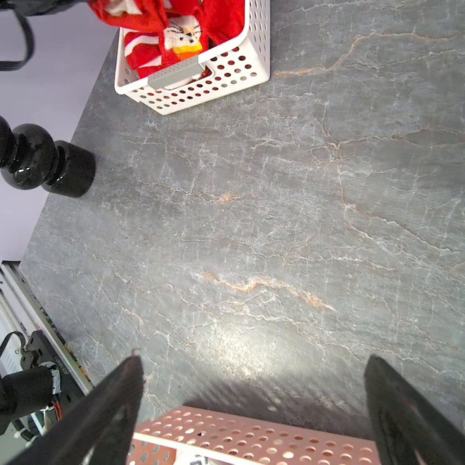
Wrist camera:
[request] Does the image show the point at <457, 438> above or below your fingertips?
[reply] below
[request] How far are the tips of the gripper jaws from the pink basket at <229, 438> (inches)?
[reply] 8.0 inches
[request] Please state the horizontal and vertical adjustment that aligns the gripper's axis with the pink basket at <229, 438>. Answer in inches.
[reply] left 0.8 inches, down 7.4 inches
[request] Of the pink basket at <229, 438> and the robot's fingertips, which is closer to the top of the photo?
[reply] the robot's fingertips
